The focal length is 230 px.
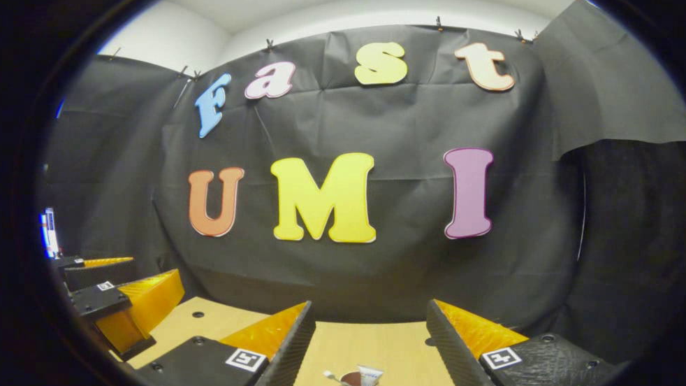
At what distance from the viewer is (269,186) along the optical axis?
2.410 feet

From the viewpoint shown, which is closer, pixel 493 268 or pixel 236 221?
pixel 493 268

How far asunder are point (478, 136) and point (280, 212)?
70.9 centimetres

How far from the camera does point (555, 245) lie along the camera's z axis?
481 mm

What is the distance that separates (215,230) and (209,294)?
0.33m

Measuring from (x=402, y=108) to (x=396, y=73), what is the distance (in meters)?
0.18

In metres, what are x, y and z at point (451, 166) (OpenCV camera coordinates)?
(0.326, -0.097, 0.617)

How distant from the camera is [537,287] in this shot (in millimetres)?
487

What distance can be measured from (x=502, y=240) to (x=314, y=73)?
37.82 inches

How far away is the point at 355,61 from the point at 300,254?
82.8 cm

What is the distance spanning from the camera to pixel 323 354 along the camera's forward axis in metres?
0.48

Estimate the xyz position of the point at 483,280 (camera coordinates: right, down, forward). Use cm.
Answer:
(46.1, 32.5, 58.1)

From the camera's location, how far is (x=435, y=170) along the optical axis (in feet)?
2.07

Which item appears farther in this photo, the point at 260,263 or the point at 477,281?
the point at 260,263

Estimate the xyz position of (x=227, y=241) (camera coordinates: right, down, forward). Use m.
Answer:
(-0.431, 0.191, 0.726)

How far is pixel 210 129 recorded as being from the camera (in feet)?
2.60

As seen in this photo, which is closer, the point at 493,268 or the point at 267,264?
the point at 493,268

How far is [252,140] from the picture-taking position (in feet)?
2.46

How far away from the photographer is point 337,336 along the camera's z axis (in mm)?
582

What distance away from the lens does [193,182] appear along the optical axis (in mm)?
769

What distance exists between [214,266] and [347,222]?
1.842 feet
